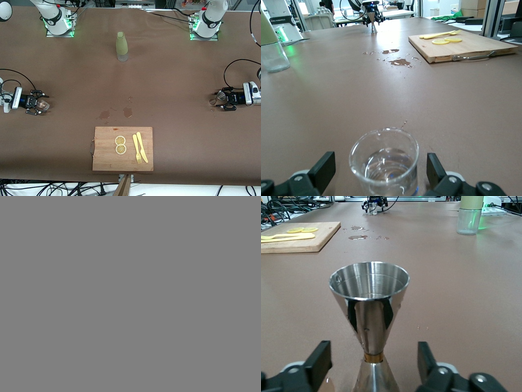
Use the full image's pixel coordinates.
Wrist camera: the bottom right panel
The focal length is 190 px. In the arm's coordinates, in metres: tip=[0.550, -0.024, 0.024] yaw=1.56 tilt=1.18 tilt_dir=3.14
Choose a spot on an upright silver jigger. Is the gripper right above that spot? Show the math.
Upright silver jigger: pixel (369, 302)
Where the gripper would land: (374, 348)
Error right in the picture ≈ 0.004 m
Error up in the picture ≈ -0.037 m (as if seen from straight overhead; perspective puts the point's pixel above the landing spot)
Picture right, in the arm's axes = (cos(yaw), sin(yaw)) = (cos(1.56), sin(1.56)) = (0.011, 1.000)
Picture up, in the arm's axes = (-sin(yaw), cos(yaw)) = (-1.000, 0.011)
Move = error right · picture right + error up · picture up = 0.004 · (0.011, 1.000) + (-0.037) · (-1.000, 0.011) = (0.037, 0.004) m
Target = tip + move = (0.550, -0.024) + (0.037, 0.004) = (0.587, -0.020) m
Length of the move = √(0.037² + 0.004²) = 0.037 m
Lined up (within 0.02 m)? 0.037 ≥ 0.02, so no
